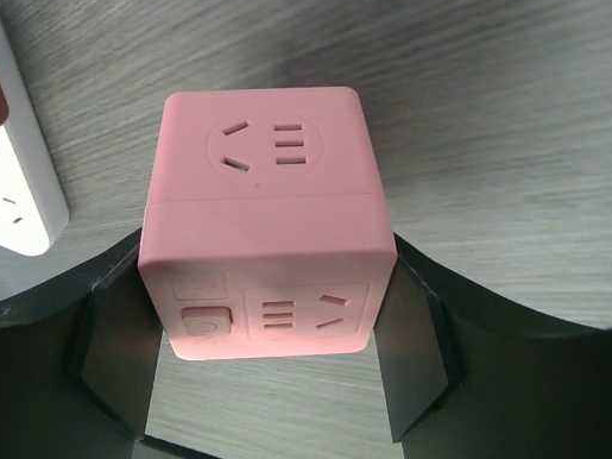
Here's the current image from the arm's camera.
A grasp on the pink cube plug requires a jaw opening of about 0.06 metres.
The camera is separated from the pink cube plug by 0.11 metres.
